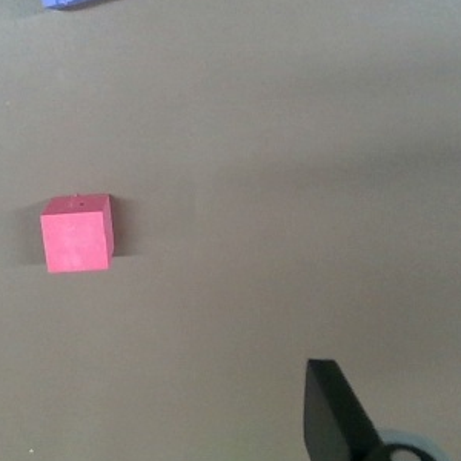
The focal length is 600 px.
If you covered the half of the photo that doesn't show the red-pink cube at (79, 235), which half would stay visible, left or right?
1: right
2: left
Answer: 2: left
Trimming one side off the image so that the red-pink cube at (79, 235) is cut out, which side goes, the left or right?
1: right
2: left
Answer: 2: left
